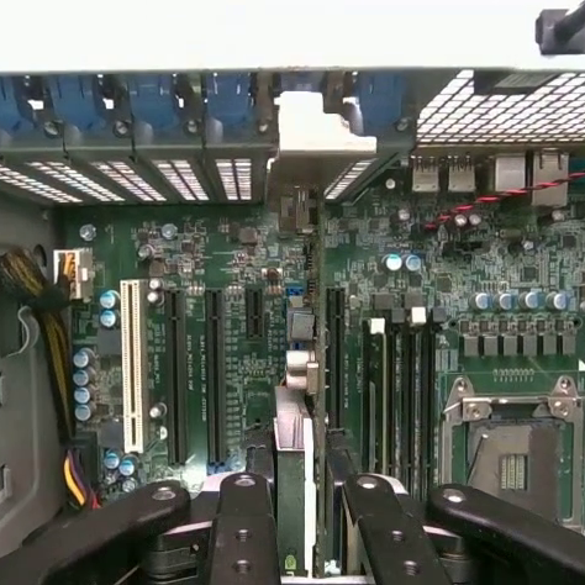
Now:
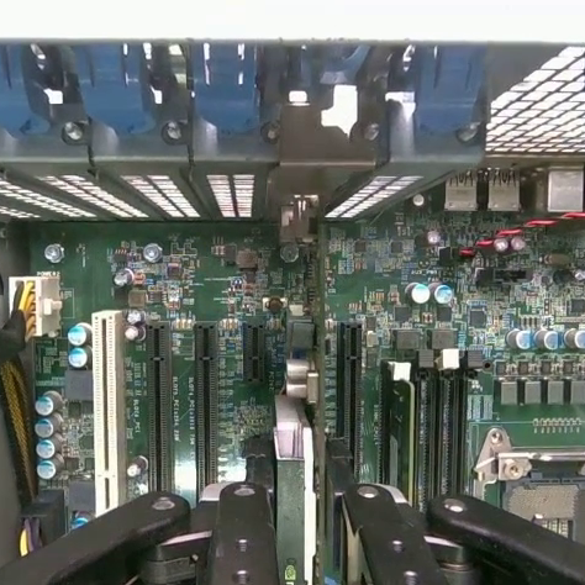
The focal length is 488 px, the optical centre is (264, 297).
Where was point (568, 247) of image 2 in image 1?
[520, 223]
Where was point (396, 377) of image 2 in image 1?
[373, 331]
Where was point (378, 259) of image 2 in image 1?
[358, 235]
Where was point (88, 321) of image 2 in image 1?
[116, 288]
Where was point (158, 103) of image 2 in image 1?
[181, 107]
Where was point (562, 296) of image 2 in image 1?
[515, 265]
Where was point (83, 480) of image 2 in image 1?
[112, 423]
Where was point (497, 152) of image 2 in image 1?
[451, 142]
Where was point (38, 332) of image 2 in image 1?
[78, 295]
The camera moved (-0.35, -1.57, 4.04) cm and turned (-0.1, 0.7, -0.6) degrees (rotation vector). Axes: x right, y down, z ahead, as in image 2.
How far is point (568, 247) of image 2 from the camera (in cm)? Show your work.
In image 1: (520, 223)
Lens distortion: small
Corrected for the turn = (520, 223) rotated by (0.1, -0.7, 0.6) degrees = (513, 225)
Parallax in x = 513 - 568 = -55 px
Pixels from centre = 513 - 264 = 249 px
Depth = (focal length * move right - pixels from centre * move ahead) / parallax = (488 * (-0.35) - 249 * 4.04) / (-55) = (-170.8 - 1005.96) / (-55) = -1176.76 / (-55) = 21.4 cm
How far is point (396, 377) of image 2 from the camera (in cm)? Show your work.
In image 1: (373, 331)
Lens distortion: small
Corrected for the turn = (373, 331) rotated by (0.1, -0.7, 0.6) degrees = (366, 331)
Parallax in y = 331 - 377 = -46 px
Pixels from centre = 331 - 297 = 34 px
Depth = (focal length * move down - pixels from centre * move ahead) / parallax = (488 * (-1.57) - 34 * 4.04) / (-46) = (-766.16 - 137.36) / (-46) = -903.52 / (-46) = 19.6 cm
